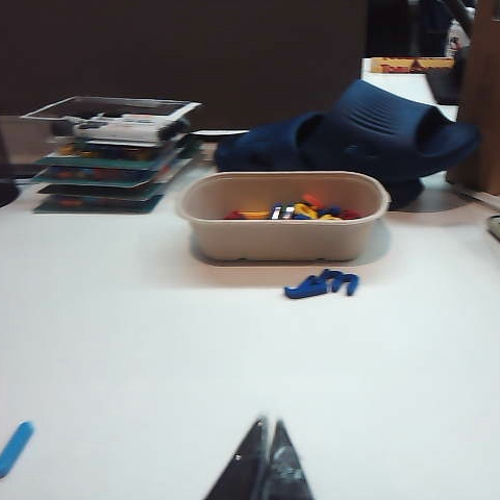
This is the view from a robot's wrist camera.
[request] Where should a robot be, left or right of the straight light blue letter, to push it away from the side edge of the picture it's nearest?
[reply] Left
[request] Which direction in the camera image, left or right, would you advise sending the gripper so it ends up farther from the straight light blue letter?
[reply] Right
